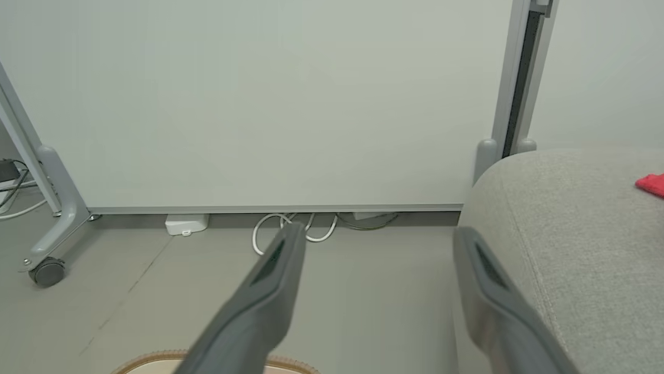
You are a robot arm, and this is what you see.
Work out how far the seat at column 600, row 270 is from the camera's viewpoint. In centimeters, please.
27.0 cm.
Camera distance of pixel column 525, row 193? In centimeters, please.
39.3 cm.
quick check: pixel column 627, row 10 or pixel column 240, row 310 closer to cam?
Pixel column 240, row 310.
